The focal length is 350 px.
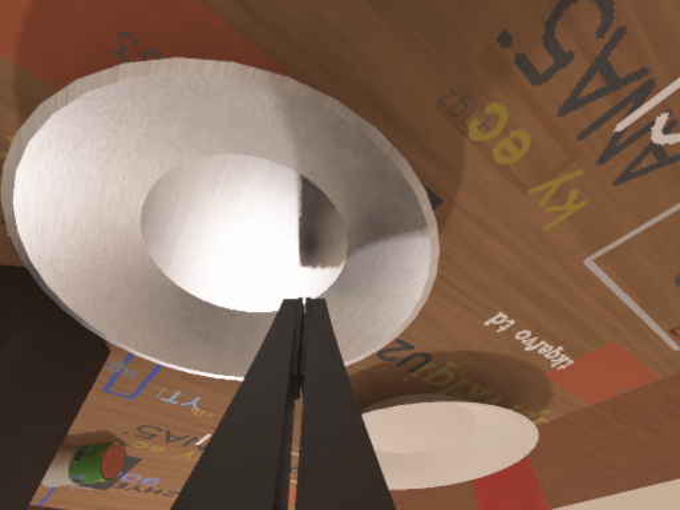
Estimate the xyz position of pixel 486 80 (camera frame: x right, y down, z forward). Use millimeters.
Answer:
(45, -53, 105)

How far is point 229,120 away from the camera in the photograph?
0.099 m

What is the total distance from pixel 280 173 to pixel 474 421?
9.41 inches

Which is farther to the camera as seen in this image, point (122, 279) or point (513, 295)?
point (513, 295)

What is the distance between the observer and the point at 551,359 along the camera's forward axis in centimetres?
21.1

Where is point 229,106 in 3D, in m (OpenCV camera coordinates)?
(-0.030, -0.040, 0.093)

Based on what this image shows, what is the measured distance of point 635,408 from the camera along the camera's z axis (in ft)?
6.810

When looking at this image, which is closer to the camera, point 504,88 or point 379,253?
point 504,88

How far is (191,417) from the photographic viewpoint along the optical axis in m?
0.250

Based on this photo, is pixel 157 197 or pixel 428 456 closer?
pixel 157 197

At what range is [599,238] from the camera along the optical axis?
0.148 m

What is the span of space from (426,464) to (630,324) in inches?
7.77

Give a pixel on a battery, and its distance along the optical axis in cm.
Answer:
(85, 465), 25.6 cm

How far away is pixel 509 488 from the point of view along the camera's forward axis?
135.9 centimetres

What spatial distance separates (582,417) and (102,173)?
2768 mm

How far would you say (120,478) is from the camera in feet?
1.087

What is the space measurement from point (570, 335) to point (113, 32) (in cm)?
24.1

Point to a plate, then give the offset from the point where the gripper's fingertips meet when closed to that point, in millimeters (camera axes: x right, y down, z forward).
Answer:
[215,213], offset (-32, -38, -13)

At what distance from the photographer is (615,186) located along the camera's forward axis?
132 mm
